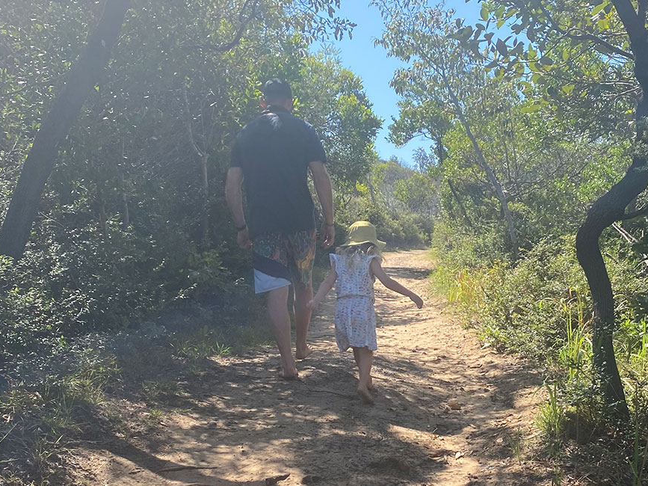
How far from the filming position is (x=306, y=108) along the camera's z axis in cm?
1400

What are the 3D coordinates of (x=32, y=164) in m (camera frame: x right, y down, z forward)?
(-2.30, -0.62, 4.77)

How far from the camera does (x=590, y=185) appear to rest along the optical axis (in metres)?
7.64

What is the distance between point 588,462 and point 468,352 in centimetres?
294

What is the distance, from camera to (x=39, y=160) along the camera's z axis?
15.7 feet

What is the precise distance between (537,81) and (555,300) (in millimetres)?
2305

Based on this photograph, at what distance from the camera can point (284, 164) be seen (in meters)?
4.12

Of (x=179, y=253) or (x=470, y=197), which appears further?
(x=470, y=197)

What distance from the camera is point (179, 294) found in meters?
5.48

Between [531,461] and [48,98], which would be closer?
[531,461]

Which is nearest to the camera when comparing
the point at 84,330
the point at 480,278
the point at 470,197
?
the point at 84,330

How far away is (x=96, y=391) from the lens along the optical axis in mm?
3441

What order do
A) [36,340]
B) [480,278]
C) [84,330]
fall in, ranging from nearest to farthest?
1. [36,340]
2. [84,330]
3. [480,278]

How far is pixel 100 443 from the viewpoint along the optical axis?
9.78 feet

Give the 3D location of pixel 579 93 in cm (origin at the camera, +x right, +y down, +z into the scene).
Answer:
(172, -101, 378)

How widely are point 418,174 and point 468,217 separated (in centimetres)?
1789

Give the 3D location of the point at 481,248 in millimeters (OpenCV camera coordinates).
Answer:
(3434, 122, 12365)

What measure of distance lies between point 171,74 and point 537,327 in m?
4.71

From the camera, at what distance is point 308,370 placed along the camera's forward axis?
4.50 metres

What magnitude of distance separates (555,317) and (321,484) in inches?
120

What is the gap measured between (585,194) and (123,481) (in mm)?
6858

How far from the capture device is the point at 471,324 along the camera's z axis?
6.44 m
